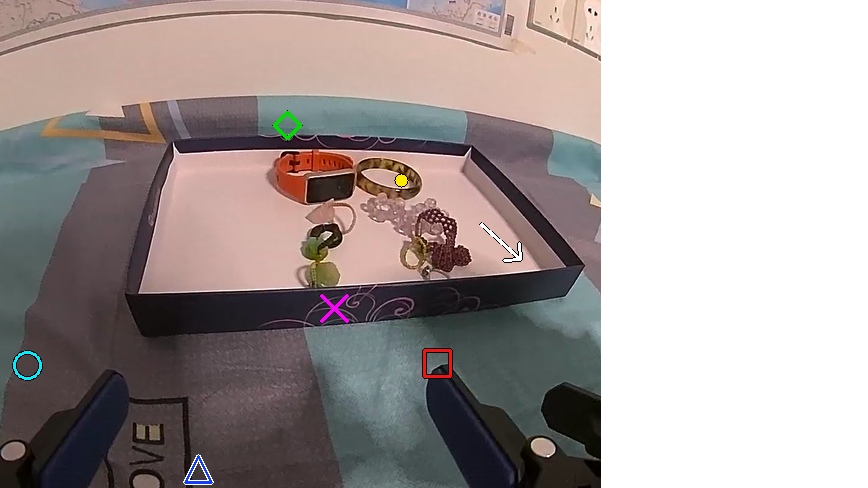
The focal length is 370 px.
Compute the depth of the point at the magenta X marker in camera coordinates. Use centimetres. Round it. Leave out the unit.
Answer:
19
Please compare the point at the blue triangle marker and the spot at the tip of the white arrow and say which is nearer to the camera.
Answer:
point at the blue triangle marker
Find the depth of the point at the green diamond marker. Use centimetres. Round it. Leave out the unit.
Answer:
38
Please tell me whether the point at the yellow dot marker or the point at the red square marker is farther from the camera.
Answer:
point at the yellow dot marker
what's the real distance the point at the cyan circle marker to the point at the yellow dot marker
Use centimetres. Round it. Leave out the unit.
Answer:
33
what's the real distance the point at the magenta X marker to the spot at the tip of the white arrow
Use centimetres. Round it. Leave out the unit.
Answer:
17
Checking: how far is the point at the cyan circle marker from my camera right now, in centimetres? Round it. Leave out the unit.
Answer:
15
